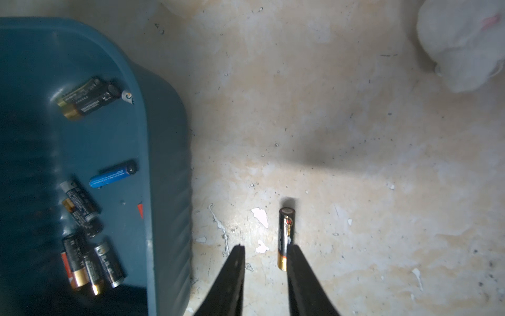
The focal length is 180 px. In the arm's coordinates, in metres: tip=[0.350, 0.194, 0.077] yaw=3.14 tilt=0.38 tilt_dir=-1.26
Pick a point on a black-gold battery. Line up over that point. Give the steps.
Black-gold battery: at (286, 212)
Spot straight below the gripper: (271, 208)
Gap right in the picture ≈ 0.013 m
Gap up in the picture ≈ 0.001 m
Picture right, in the arm's axes = (cos(yaw), sin(yaw)) = (cos(3.14), sin(3.14)) = (-1.000, 0.002)
Picture up, in the arm's axes = (-sin(yaw), cos(yaw)) = (-0.002, -1.000)
Move = gap right × picture right + gap up × picture up = 0.013 × (-1.000, 0.002) + 0.001 × (-0.002, -1.000) = (-0.013, -0.001) m
New position = tip + move = (0.350, 0.194) + (-0.013, -0.001) = (0.337, 0.193) m
Length of the move = √((-0.013)² + (-0.001)²) = 0.013 m
Already lined up (within 0.02 m)? 0.013 < 0.02, so yes
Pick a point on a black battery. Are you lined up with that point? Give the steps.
Black battery: at (109, 261)
Spot straight below the gripper: (271, 208)
Gap right in the picture ≈ -0.158 m
Gap up in the picture ≈ -0.054 m
Picture right, in the arm's axes = (cos(yaw), sin(yaw)) = (cos(3.14), sin(3.14)) = (-1.000, 0.002)
Picture up, in the arm's axes = (-sin(yaw), cos(yaw)) = (-0.002, -1.000)
Move = gap right × picture right + gap up × picture up = -0.158 × (-1.000, 0.002) + (-0.054) × (-0.002, -1.000) = (0.158, 0.054) m
New position = tip + move = (0.350, 0.194) + (0.158, 0.054) = (0.508, 0.248) m
Length of the move = √(0.158² + 0.054²) = 0.167 m
Lined up (within 0.02 m)? 0.167 ≥ 0.02, so no
